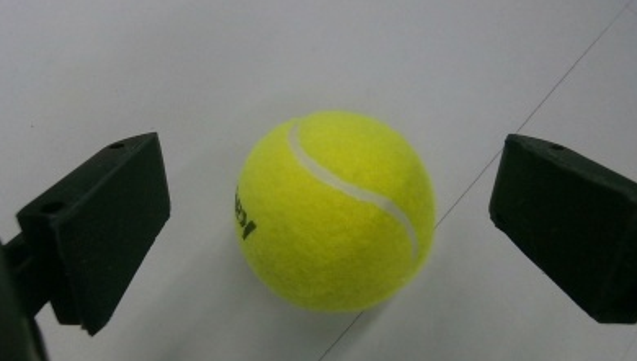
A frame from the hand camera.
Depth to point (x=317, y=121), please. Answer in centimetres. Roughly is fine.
10
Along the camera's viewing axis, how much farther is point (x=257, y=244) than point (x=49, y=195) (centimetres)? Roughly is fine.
3
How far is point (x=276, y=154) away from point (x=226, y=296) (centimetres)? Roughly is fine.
7
